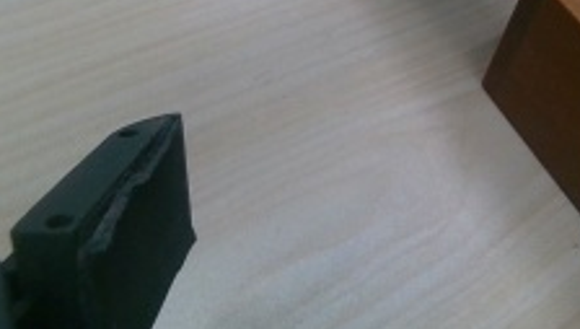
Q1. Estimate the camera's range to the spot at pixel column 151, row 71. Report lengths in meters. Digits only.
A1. 0.185

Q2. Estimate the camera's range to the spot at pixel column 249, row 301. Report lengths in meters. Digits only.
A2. 0.151

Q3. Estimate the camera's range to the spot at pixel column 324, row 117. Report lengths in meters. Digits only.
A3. 0.177

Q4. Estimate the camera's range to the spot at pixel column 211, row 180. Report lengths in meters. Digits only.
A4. 0.167

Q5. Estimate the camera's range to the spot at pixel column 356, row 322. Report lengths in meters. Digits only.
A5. 0.148

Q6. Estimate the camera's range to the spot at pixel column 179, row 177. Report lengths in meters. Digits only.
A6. 0.095

